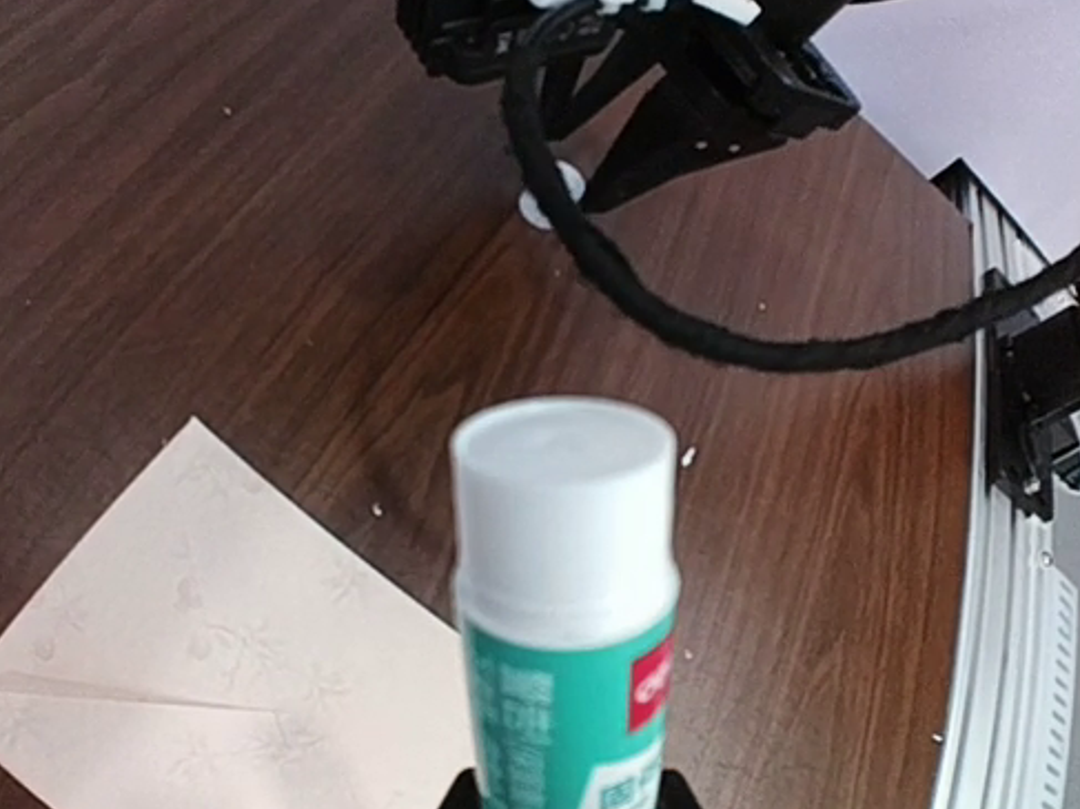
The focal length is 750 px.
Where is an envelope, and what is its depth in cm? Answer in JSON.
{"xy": [214, 692], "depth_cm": 17.6}
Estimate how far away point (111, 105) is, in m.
0.23
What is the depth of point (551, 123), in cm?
27.1
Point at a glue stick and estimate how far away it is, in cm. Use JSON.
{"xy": [564, 482], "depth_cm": 5.1}
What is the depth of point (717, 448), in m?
0.29
